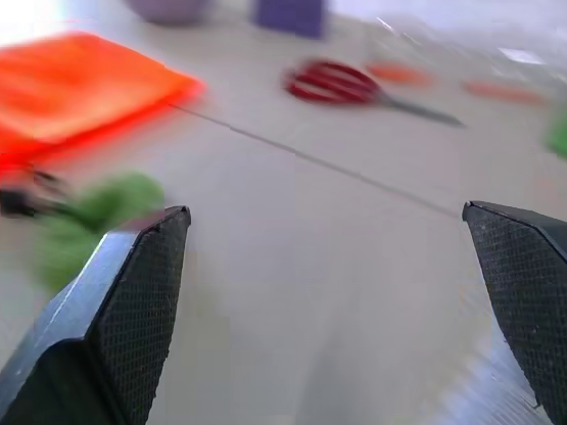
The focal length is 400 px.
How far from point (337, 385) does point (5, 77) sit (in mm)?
314

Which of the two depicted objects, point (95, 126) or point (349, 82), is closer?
point (95, 126)

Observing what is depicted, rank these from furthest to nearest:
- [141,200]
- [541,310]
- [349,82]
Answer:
1. [349,82]
2. [141,200]
3. [541,310]

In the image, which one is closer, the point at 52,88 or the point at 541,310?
the point at 541,310

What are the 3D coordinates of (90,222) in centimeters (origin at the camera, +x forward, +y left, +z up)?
(20.0, 9.5, -0.5)

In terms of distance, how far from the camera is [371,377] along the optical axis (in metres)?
0.165

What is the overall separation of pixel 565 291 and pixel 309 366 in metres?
0.117

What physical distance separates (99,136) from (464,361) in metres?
0.262

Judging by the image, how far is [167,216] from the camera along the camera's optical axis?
0.089 meters

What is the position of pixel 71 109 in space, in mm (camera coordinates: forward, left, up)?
(282, 149, 72)

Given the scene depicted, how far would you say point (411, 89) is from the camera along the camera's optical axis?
0.415 metres

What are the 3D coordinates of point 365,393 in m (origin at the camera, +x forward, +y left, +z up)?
(0.159, -0.032, -0.071)

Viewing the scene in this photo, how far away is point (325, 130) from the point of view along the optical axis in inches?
13.09

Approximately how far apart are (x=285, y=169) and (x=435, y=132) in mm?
151

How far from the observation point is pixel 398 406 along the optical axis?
0.156m

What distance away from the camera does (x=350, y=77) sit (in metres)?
0.416

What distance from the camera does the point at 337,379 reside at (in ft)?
0.533

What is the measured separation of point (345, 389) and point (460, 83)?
0.387 metres

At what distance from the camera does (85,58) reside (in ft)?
1.120

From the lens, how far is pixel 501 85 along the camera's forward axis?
43.7 cm

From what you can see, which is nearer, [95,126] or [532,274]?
[532,274]

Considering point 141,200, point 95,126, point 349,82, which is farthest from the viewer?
point 349,82
